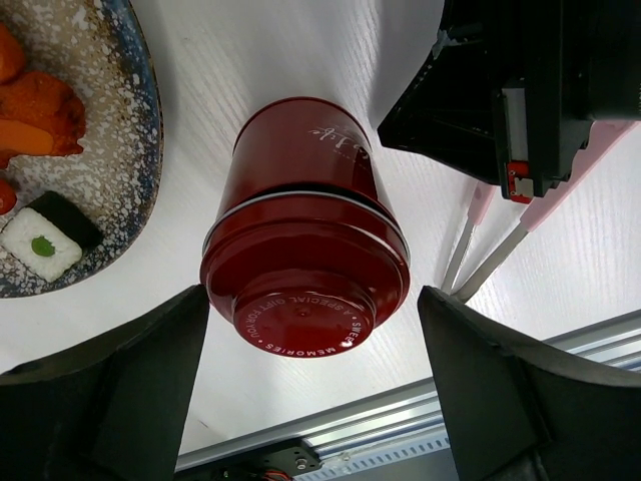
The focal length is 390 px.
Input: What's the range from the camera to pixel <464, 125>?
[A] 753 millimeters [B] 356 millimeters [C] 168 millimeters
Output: [C] 168 millimeters
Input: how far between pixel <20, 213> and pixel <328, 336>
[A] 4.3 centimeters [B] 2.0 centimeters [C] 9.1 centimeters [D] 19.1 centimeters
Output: [D] 19.1 centimeters
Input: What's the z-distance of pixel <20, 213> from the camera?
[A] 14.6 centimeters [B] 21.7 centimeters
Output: [B] 21.7 centimeters
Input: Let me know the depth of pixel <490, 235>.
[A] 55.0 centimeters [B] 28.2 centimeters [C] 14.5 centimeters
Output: [B] 28.2 centimeters
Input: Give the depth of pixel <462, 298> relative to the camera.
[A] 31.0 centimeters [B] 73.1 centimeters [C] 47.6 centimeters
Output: [A] 31.0 centimeters
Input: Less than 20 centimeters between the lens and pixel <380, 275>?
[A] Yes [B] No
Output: [A] Yes
